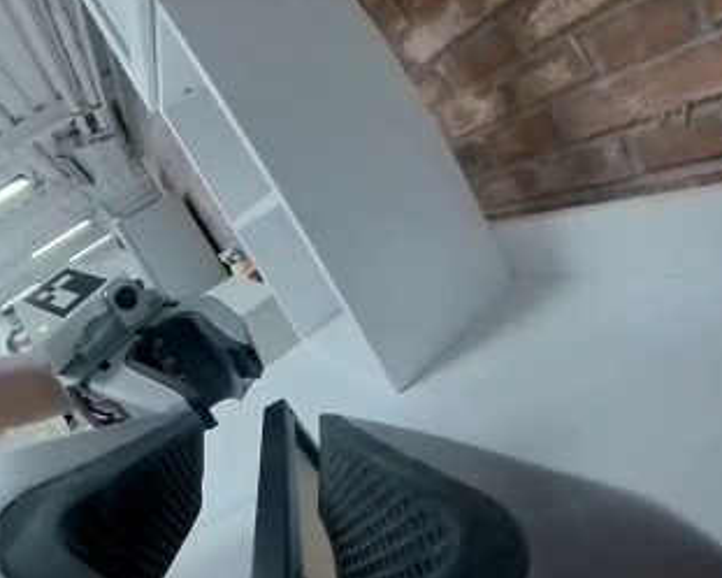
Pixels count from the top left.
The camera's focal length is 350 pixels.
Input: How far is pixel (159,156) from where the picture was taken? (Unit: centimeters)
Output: 244.1 cm
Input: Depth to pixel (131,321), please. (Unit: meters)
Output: 0.221 m
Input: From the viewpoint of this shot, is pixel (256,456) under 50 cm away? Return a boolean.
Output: True
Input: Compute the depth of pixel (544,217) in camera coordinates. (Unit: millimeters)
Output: 408 mm
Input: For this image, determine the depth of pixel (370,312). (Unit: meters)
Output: 0.377 m
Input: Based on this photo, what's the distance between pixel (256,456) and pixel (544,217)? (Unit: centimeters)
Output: 44.9 cm
